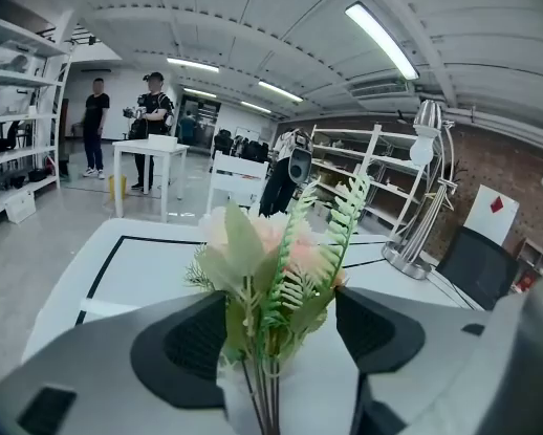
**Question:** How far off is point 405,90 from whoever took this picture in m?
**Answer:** 1.5

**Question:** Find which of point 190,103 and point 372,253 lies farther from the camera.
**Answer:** point 190,103

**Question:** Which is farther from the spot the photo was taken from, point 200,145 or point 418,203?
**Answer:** point 200,145

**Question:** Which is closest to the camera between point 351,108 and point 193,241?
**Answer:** point 193,241

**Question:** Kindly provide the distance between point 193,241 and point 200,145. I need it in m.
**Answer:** 5.9

